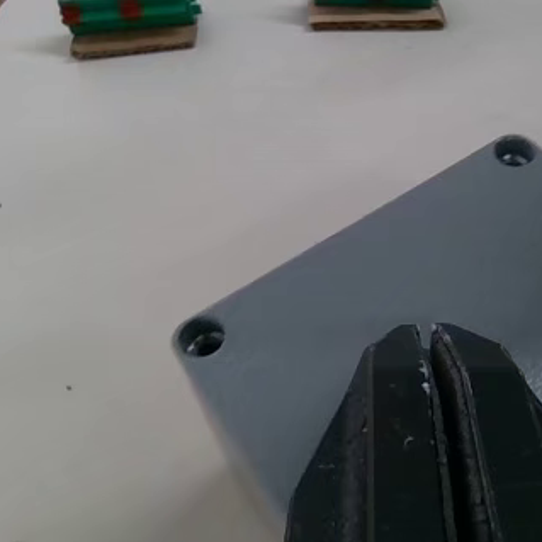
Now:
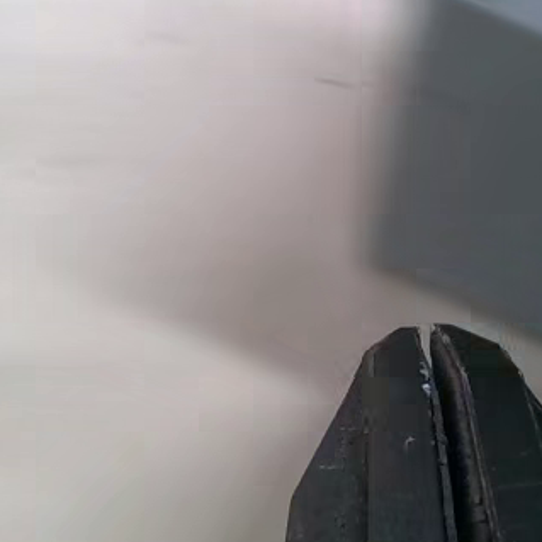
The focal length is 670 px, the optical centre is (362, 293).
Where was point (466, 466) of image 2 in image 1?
on the gripper
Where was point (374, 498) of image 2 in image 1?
on the gripper
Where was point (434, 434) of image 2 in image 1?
on the gripper
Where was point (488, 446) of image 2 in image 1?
on the gripper
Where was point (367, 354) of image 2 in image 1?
on the gripper
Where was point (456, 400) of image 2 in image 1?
on the gripper
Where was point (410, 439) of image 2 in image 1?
on the gripper
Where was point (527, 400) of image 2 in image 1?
on the gripper
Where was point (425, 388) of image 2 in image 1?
on the gripper
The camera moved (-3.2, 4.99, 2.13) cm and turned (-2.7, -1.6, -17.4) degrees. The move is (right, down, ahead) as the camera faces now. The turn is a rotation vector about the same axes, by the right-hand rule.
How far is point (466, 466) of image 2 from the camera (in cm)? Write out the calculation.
In image 1: it moves with the camera, so can't triangulate
Depth ≈ 6.6 cm
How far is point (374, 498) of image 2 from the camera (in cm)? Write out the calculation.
In image 1: it moves with the camera, so can't triangulate
Depth ≈ 6.2 cm
